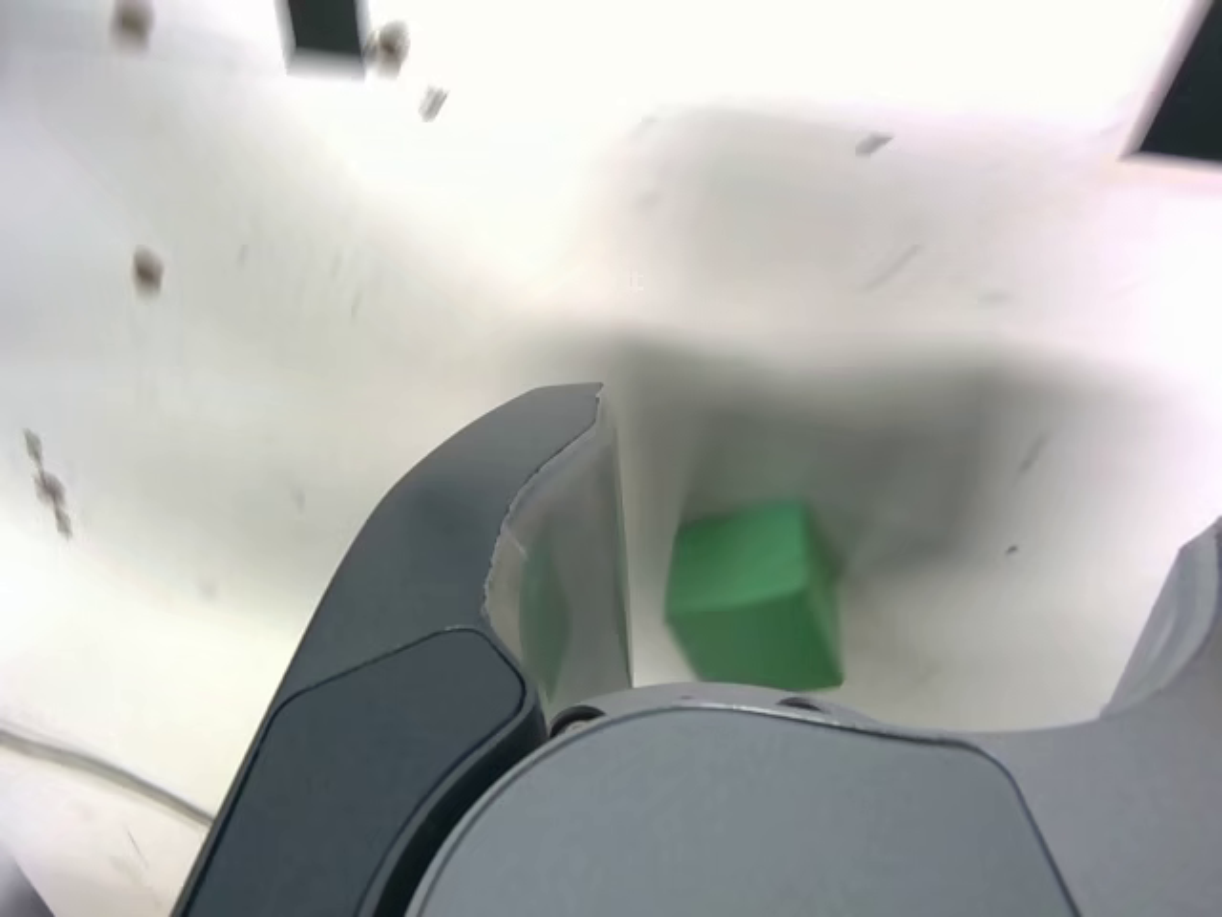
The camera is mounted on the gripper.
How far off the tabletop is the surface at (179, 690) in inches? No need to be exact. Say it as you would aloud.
Zero inches
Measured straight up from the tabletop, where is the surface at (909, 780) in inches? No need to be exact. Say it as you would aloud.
Six inches
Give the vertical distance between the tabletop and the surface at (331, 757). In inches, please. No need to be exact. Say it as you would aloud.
Six inches
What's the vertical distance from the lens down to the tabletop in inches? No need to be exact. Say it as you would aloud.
Seven inches
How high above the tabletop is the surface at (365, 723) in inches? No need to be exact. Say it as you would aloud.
Six inches
